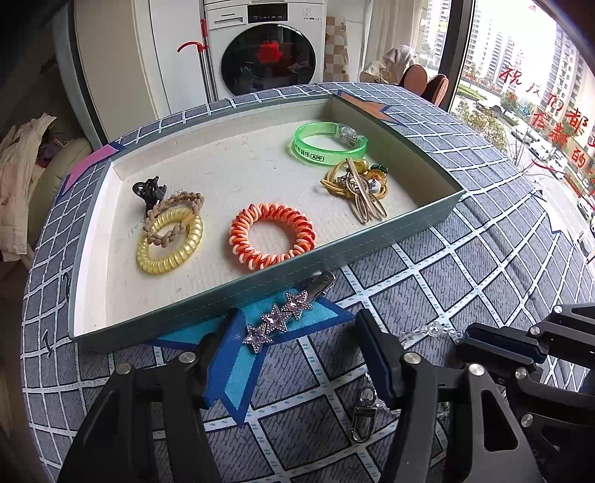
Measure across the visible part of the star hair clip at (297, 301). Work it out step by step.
Real size ≈ 6.3 cm
Endpoints: (247, 344), (332, 273)
Size in pixels = √((332 - 247)² + (344 - 273)²) = 111 px
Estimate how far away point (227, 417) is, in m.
0.093
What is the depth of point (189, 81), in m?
0.818
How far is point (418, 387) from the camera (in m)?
0.059
